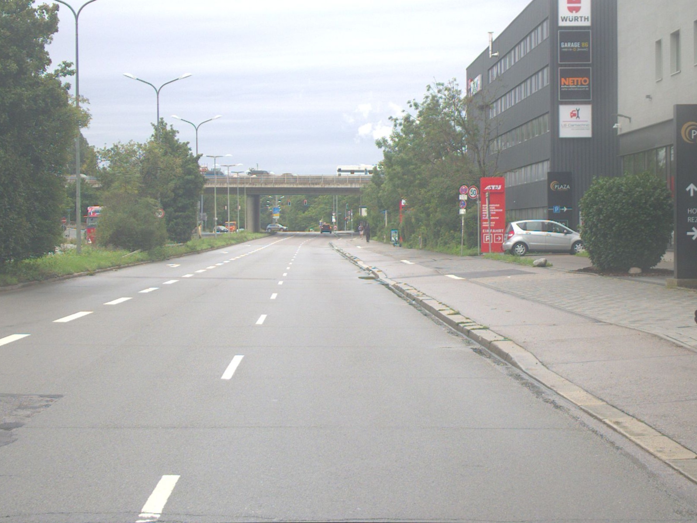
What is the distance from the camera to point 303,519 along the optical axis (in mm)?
7852

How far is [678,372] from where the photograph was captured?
577 inches

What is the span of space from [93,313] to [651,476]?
56.4ft

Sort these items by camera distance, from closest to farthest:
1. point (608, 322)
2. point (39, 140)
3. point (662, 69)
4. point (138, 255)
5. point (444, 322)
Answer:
point (608, 322) < point (444, 322) < point (39, 140) < point (662, 69) < point (138, 255)

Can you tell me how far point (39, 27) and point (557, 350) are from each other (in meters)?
20.5

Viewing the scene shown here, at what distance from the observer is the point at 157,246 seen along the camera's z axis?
67.4m

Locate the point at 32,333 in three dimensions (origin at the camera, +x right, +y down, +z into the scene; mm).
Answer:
(-4409, 991, 20763)

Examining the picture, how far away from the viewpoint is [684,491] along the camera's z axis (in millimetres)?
8699

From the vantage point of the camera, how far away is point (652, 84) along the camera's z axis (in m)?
57.4

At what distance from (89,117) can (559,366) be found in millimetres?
26424

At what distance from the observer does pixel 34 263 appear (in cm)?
4344

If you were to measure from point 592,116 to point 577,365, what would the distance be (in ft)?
178

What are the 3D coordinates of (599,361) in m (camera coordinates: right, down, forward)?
(2.69, 1.07, 16.05)

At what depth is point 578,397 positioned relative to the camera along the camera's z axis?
1342cm

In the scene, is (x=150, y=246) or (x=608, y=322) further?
(x=150, y=246)

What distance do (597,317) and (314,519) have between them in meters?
14.8

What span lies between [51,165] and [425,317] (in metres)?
17.2

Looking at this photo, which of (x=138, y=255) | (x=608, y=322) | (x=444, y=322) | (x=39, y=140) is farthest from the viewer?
(x=138, y=255)

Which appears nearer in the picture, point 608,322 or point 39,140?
point 608,322

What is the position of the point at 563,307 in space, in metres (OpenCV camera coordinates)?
(3.57, 0.77, 24.84)

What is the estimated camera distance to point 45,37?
114 ft

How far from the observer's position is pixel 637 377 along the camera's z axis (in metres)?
14.5
